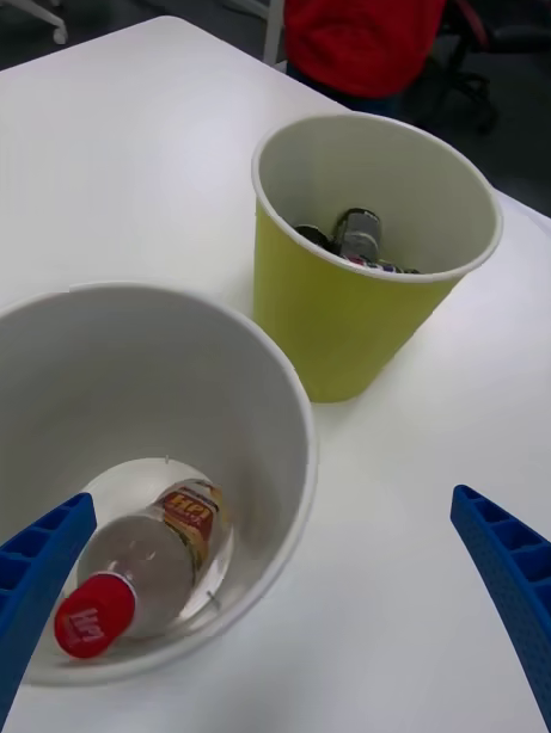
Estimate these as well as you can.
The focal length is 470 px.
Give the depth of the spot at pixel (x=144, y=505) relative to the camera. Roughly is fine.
~42 centimetres
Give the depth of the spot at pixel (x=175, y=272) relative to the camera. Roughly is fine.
~58 centimetres
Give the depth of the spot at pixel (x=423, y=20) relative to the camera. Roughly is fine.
~106 centimetres
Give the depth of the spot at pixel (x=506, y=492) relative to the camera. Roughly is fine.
~49 centimetres
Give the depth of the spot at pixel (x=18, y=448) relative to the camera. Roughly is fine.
~32 centimetres
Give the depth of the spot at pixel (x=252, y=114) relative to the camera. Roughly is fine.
~79 centimetres
